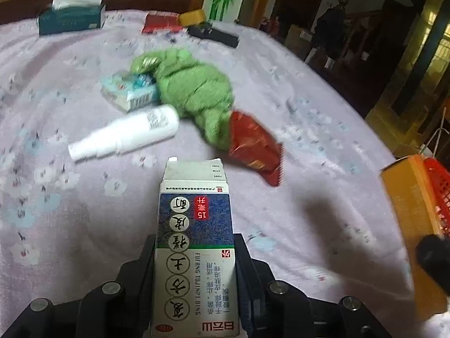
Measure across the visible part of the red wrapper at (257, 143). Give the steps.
Physical span ≈ 3.6 cm
Edge pixels: (244, 165), (267, 129)
Span in pixels = √((267 − 244)² + (165 − 129)²) = 43 px
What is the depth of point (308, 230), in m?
0.185
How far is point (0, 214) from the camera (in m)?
0.139
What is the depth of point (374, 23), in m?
1.981
